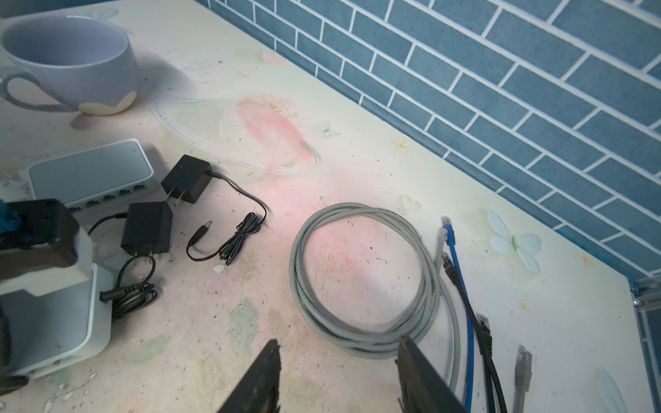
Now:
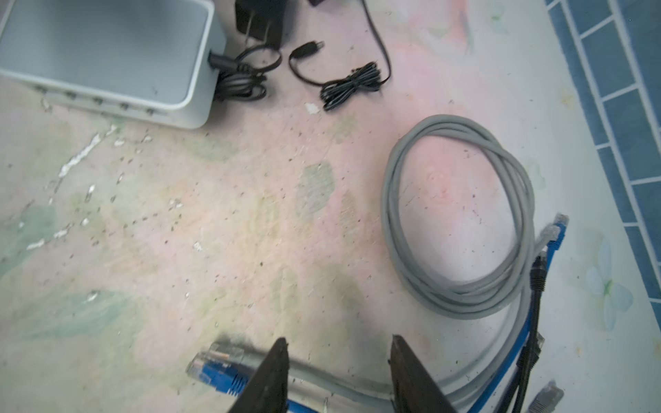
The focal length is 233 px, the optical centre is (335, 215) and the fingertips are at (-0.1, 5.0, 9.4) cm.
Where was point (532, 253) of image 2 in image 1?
[431, 262]
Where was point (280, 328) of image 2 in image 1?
out of view
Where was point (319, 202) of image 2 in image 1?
[251, 333]
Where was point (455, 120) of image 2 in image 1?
[328, 210]
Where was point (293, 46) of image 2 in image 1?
[189, 237]
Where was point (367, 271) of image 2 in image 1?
[313, 362]
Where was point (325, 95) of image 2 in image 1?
[223, 255]
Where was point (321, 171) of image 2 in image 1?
[243, 308]
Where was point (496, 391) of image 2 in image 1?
[479, 391]
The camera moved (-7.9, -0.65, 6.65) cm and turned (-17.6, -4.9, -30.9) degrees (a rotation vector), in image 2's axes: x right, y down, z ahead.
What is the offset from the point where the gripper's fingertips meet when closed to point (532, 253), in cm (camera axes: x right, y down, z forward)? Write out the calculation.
Match in image 1: (431, 262)
Lens distortion: small
Without the rotation = (431, 262) rotated by (17.6, 4.9, 30.9) degrees = (430, 241)
Disparity in x = 430 - 532 = -102 px
Pixels from centre = 430 - 335 = 95 px
Depth = (focal length × move right - pixels from centre × move ahead) / disparity = (233 × (-7.9) - 95 × 6.65) / (-102) = (-1840.7 - 631.75) / (-102) = -2472.45 / (-102) = 24.2 cm
Right of the camera ≈ 20.4 cm
Down from the camera ≈ 3.6 cm
From the fingertips = (right, down, depth) - fingertips = (20.4, 3.6, 24.2) - (-0.1, 5.0, 9.4) = (20.5, -1.4, 14.8) cm
Is that point where the fingertips would close? no
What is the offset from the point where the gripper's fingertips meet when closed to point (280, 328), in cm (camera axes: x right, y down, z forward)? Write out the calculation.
Match in image 1: out of view, so can't triangulate
Estimated depth ≈ 17.9 cm
Right of the camera ≈ -4.3 cm
Down from the camera ≈ 8.1 cm
From the fingertips = (right, down, depth) - fingertips = (-4.3, 8.1, 17.9) - (-0.1, 5.0, 9.4) = (-4.2, 3.1, 8.5) cm
Is that point where the fingertips would close? no
